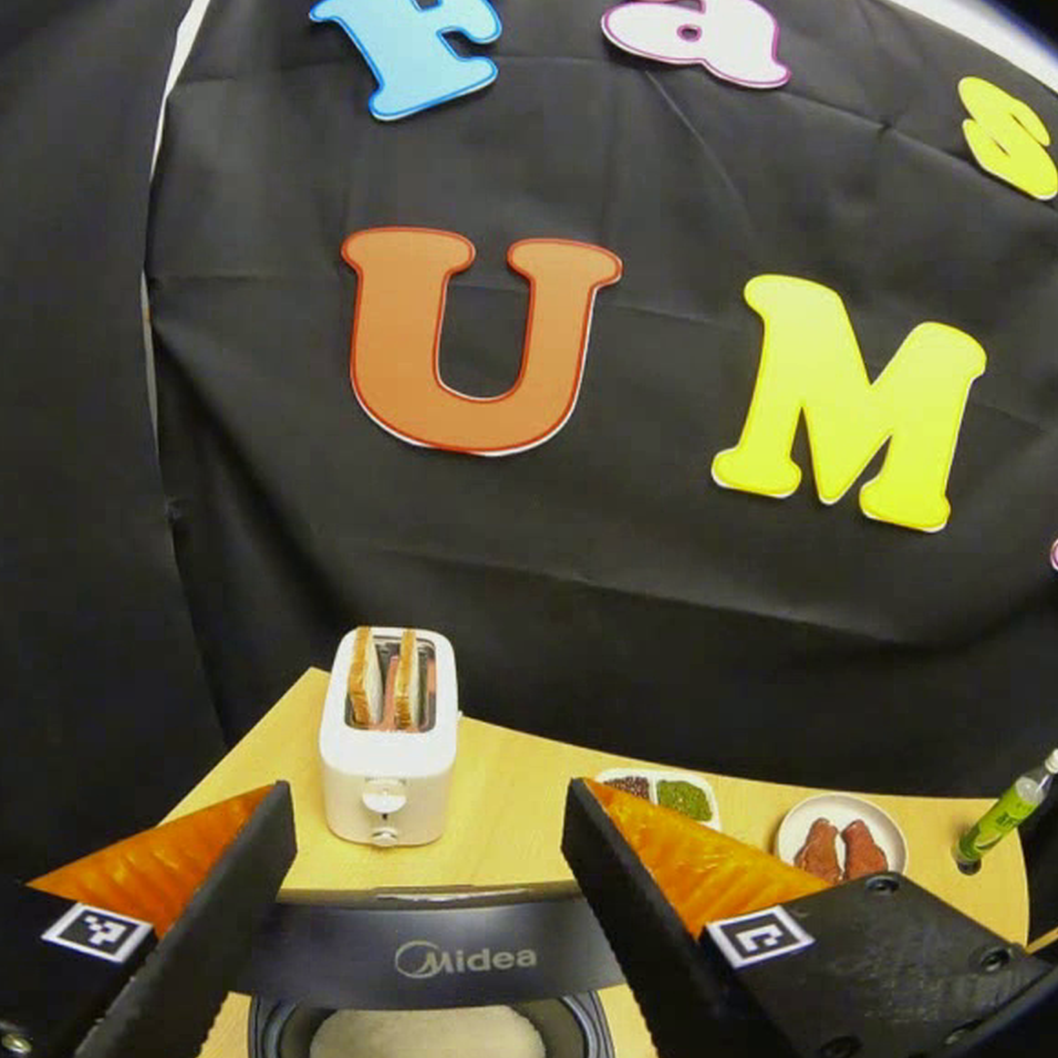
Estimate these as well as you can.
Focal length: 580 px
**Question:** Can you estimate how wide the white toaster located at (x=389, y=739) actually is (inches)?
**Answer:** About 4.4 inches.

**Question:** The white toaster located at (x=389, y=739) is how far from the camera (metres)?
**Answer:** About 0.441 metres.

